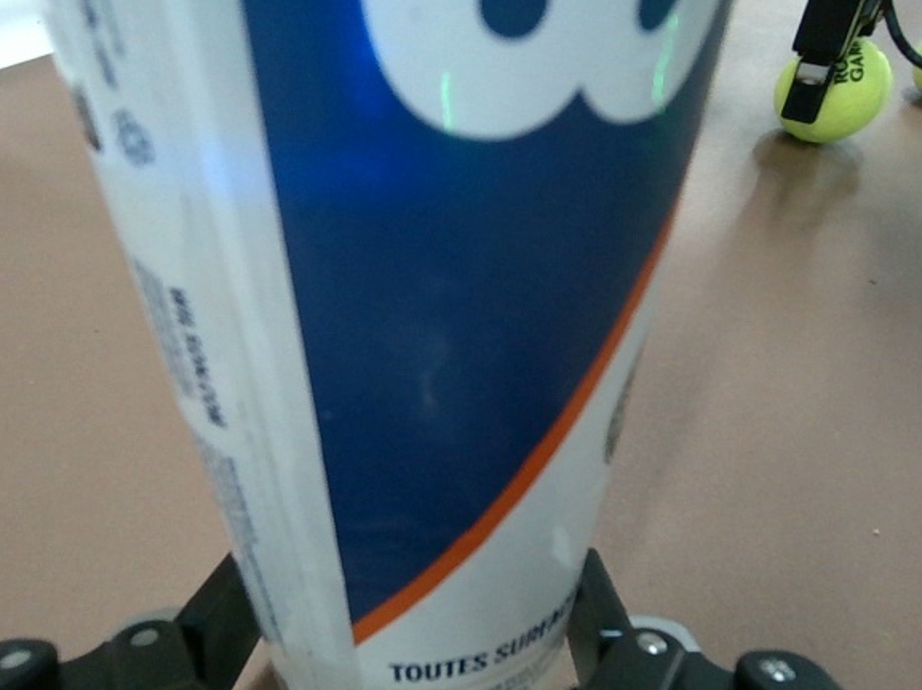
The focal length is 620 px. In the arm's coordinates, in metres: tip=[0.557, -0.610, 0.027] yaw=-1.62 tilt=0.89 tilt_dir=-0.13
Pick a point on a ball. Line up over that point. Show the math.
Ball: at (860, 83)
Going straight down, the gripper lands at: (413, 636)
Error right in the image ≈ 0.273 m
Error up in the image ≈ 0.327 m
Image right, in the arm's axes = (cos(yaw), sin(yaw)) = (cos(-1.62), sin(-1.62)) = (-0.049, -0.999)
Image up, in the arm's axes = (-sin(yaw), cos(yaw)) = (0.999, -0.049)
Move = error right × image right + error up × image up = 0.273 × (-0.049, -0.999) + 0.327 × (0.999, -0.049) = (0.313, -0.289) m
Goal = tip + move = (0.557, -0.610) + (0.313, -0.289) = (0.870, -0.899) m
Distance to move = √(0.313² + (-0.289)²) = 0.426 m
Lined up before moving (within 0.02 m)? 0.426 ≥ 0.02, so no
